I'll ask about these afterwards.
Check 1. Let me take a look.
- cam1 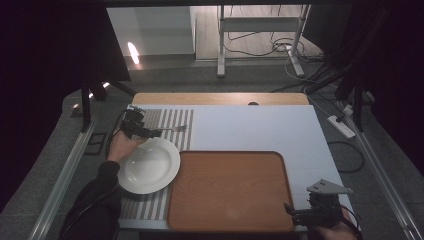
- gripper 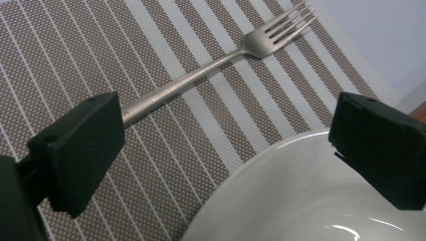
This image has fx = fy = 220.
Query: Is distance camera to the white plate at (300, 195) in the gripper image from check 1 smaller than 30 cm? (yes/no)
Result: Yes.
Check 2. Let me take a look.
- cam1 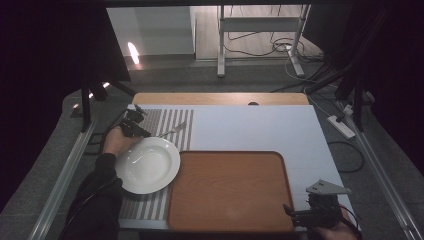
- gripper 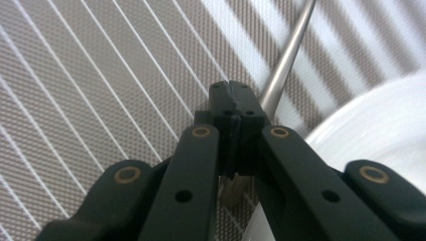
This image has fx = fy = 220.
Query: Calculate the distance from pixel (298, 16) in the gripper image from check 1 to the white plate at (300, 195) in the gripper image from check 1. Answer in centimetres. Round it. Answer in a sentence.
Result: A string stretched from pixel (298, 16) in the gripper image from check 1 to the white plate at (300, 195) in the gripper image from check 1 would measure 14 cm.
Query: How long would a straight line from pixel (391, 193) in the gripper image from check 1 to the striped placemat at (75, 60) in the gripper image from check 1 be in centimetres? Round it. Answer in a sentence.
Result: Going straight from pixel (391, 193) in the gripper image from check 1 to the striped placemat at (75, 60) in the gripper image from check 1 covers 17 cm.
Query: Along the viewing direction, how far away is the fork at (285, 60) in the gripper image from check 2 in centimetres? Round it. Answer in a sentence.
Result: From the lens, the fork at (285, 60) in the gripper image from check 2 is about 11 cm away.
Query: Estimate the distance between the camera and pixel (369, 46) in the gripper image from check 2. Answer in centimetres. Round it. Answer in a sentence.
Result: The camera's distance to pixel (369, 46) in the gripper image from check 2 comes out to 12 cm.
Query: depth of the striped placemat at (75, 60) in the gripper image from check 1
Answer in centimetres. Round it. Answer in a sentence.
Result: From where the picture was taken, the striped placemat at (75, 60) in the gripper image from check 1 is about 14 cm away.
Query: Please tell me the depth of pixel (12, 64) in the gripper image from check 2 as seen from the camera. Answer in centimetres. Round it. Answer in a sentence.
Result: The camera's distance to pixel (12, 64) in the gripper image from check 2 comes out to 9 cm.
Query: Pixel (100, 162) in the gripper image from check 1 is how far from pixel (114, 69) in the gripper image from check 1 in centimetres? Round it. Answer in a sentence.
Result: The segment joining pixel (114, 69) in the gripper image from check 1 and pixel (100, 162) in the gripper image from check 1 has a length of 9 cm.
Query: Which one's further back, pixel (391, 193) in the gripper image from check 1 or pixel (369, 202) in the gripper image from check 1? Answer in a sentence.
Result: Looking at pixel (391, 193) in the gripper image from check 1 and pixel (369, 202) in the gripper image from check 1, the one further back is pixel (369, 202) in the gripper image from check 1.
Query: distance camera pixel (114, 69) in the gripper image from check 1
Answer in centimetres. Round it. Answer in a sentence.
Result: Relative to the camera, pixel (114, 69) in the gripper image from check 1 sits at a depth of 14 cm.
